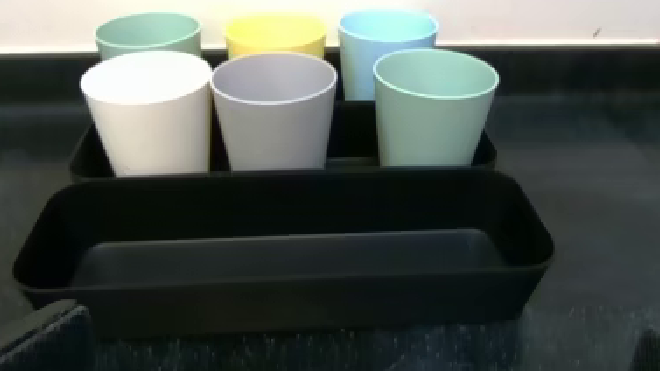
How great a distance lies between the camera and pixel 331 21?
0.467 m

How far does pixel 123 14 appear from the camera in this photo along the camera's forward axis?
452mm

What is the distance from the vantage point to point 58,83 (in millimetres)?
470

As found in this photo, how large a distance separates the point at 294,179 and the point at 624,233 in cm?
20.9

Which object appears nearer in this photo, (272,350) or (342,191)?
(272,350)

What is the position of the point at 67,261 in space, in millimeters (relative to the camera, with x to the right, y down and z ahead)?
(-144, 42, 312)

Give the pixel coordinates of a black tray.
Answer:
(284,270)

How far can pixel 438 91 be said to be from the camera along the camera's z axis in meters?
0.368

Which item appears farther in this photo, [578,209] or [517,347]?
[578,209]

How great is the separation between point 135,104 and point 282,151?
8.3 cm

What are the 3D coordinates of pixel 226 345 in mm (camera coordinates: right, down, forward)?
(-50, 78, 279)

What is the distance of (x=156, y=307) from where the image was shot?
0.865 feet

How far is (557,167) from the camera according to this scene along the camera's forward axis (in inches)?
16.38

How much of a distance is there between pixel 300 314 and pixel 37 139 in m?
0.289

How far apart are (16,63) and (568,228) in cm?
43.5

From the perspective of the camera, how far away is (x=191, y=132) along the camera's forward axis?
12.96 inches

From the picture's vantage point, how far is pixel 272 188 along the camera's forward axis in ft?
1.066

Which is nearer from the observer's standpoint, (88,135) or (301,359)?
(301,359)
